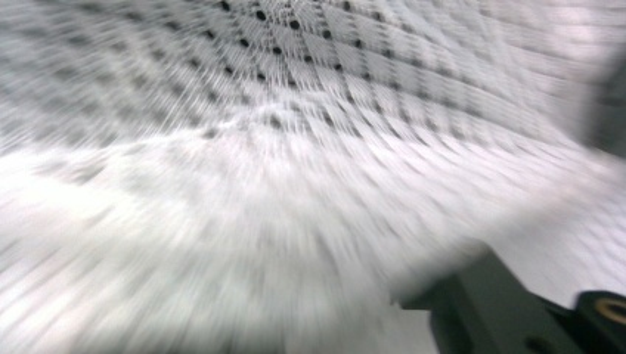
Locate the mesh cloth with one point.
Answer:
(296, 111)

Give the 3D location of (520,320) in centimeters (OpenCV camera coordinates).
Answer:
(3.4, 2.3, 5.2)

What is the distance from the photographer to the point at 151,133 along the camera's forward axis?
0.153 m

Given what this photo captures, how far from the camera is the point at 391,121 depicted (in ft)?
0.583

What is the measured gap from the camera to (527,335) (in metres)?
0.049

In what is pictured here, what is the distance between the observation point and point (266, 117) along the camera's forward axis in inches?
6.66

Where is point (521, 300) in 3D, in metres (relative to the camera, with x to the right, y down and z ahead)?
(0.037, 0.022, 0.056)

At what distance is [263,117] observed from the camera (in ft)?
0.554

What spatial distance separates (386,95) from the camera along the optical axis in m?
0.176

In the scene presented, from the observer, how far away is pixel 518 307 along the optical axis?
55mm

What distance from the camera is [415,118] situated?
179 mm
